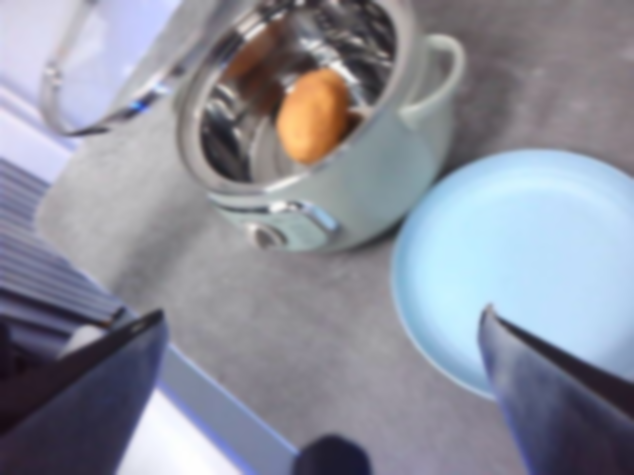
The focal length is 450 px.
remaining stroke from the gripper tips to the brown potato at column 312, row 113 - 0.300 metres
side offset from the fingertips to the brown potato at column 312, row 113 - 0.010 metres left
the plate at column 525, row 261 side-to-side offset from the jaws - 0.160 metres right
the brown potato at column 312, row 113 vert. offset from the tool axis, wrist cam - 0.030 metres up
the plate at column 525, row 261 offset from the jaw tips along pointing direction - 0.209 metres
